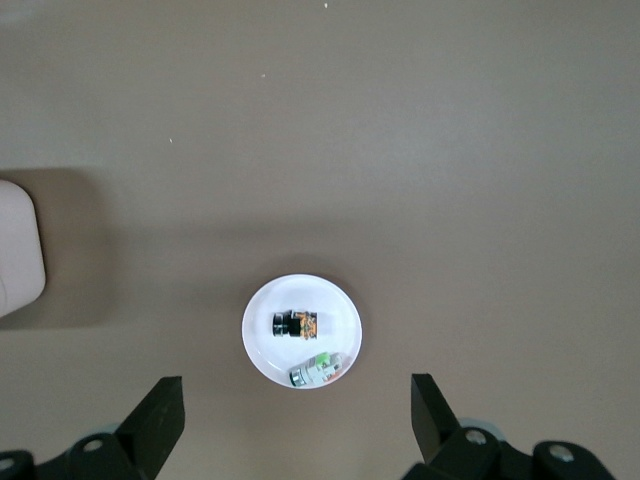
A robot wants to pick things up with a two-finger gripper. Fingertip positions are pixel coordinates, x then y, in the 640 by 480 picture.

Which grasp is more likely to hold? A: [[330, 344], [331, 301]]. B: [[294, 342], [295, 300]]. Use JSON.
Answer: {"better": "B", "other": "misses"}

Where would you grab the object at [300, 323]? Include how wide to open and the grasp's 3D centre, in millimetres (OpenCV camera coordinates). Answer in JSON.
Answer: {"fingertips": [[267, 320], [324, 328]], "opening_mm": 89, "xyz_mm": [-41, 128, 599]}

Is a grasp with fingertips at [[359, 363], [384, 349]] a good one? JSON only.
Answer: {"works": false, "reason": "misses"}

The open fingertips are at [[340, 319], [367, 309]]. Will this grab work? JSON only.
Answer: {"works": true}

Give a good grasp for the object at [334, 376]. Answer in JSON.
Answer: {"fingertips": [[340, 340], [365, 347]]}

